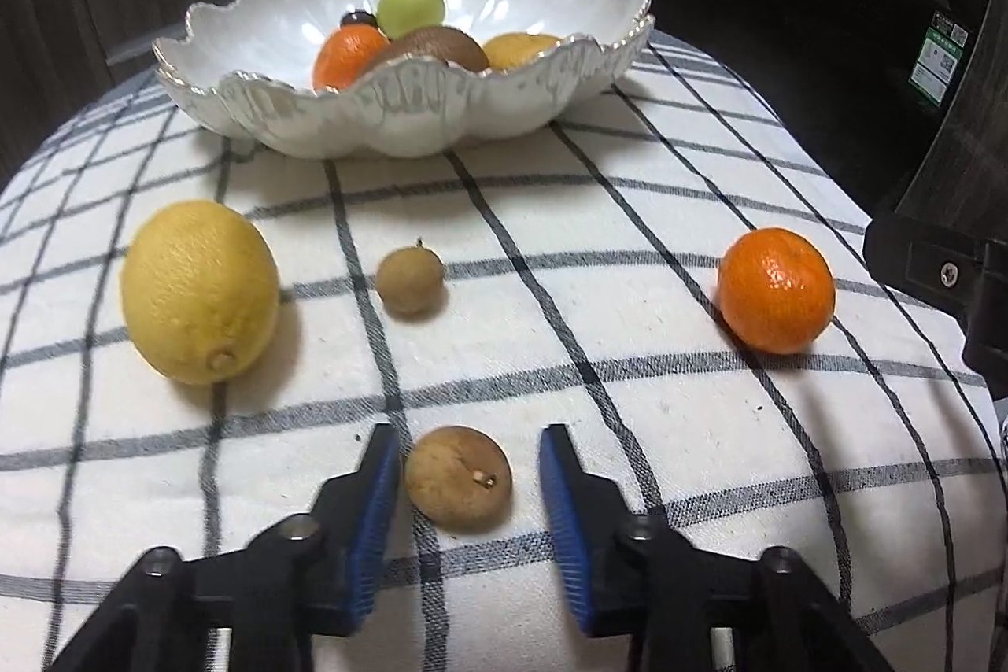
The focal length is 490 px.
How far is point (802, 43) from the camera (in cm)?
40.2
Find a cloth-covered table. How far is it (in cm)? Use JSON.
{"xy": [633, 221], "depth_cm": 19.8}
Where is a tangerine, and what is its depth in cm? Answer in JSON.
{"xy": [776, 289], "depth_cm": 13.4}
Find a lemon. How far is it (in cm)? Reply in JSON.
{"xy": [200, 292], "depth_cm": 11.7}
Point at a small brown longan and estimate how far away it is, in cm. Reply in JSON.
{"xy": [457, 478], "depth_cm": 10.8}
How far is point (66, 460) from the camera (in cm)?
12.4
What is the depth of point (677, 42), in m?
0.35
